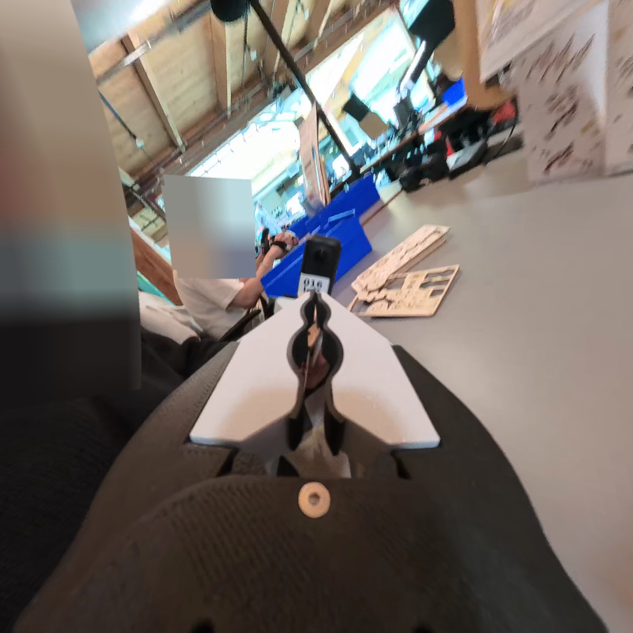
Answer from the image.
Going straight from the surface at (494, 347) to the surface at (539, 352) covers 33 mm.
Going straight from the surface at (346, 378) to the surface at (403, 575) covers 45 mm.
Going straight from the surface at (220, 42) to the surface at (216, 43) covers 178 mm.
